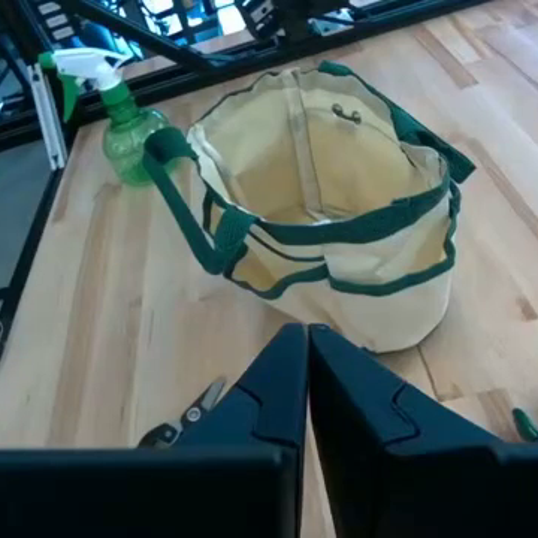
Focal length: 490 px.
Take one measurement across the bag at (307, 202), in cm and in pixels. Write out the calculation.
Actual span ≈ 16.4 cm
Edges: (258, 296), (368, 87)
Span in the image = √((368 - 258)² + (296 - 87)²) = 236 px
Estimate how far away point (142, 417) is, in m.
0.367
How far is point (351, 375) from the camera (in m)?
0.080
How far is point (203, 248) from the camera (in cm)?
32.9
